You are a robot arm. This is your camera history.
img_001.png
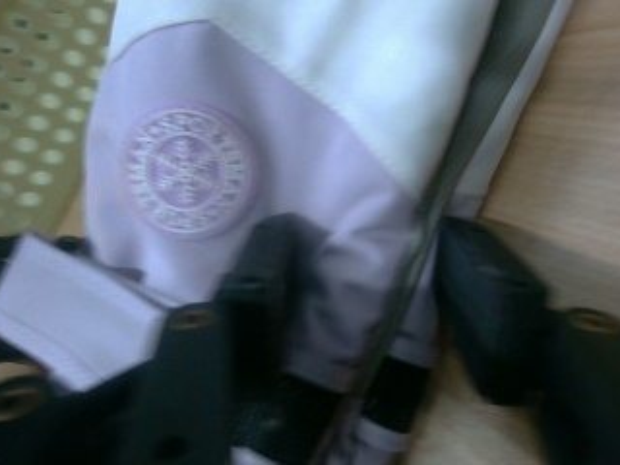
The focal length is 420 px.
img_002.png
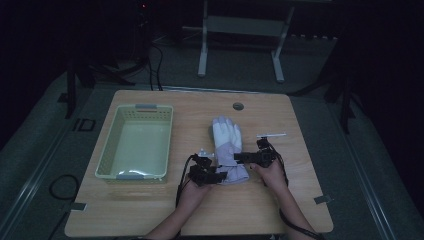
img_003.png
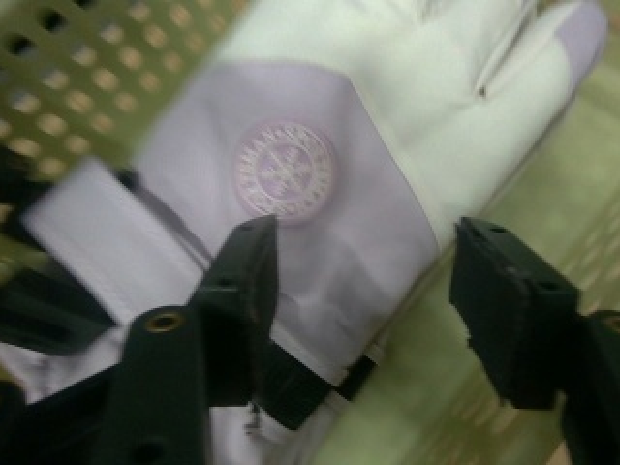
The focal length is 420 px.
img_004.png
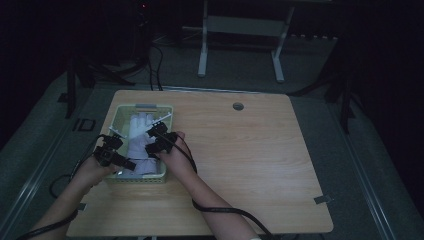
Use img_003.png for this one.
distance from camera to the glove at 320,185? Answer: Roughly 0.099 metres
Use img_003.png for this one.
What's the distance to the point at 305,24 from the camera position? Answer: Roughly 0.107 metres
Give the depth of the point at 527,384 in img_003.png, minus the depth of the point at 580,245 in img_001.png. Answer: -0.025 metres
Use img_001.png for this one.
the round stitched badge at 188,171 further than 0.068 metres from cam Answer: Yes
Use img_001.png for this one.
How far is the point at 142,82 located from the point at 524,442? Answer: Roughly 0.112 metres
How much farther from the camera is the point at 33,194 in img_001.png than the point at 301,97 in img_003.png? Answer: 0.166 metres
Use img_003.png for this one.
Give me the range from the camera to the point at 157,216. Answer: Roughly 0.101 metres
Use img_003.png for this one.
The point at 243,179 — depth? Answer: Roughly 0.100 metres
